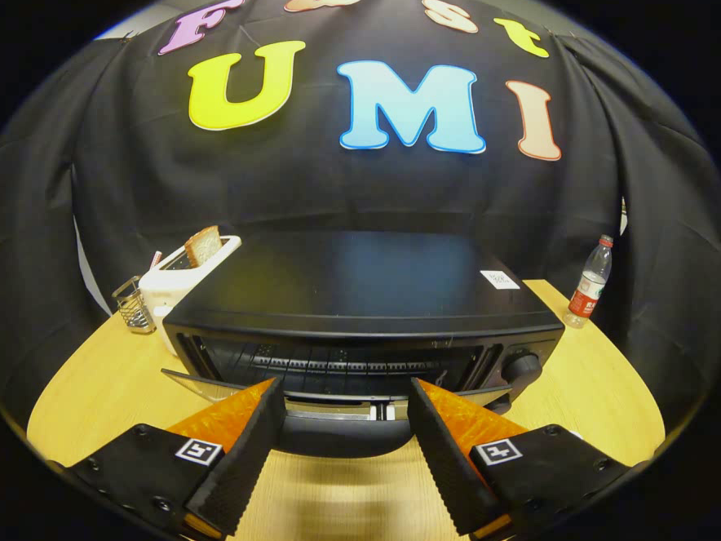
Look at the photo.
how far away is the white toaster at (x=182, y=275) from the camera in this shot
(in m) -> 0.276 meters
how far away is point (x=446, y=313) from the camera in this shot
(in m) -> 0.178 meters
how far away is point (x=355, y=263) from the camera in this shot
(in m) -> 0.260 meters
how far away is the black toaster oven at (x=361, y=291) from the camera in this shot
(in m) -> 0.208 meters
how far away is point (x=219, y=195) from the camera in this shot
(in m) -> 0.516 meters
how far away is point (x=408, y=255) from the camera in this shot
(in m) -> 0.280 meters
